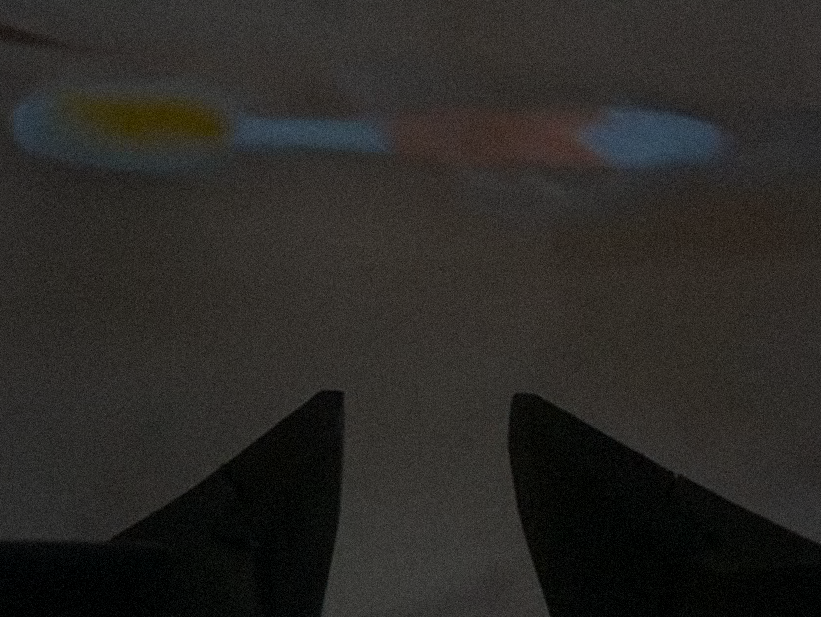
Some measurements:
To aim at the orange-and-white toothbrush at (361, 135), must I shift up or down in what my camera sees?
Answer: up
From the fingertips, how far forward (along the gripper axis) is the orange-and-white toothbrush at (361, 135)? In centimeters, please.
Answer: approx. 4.2 centimetres
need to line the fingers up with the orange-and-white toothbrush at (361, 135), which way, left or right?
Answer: left
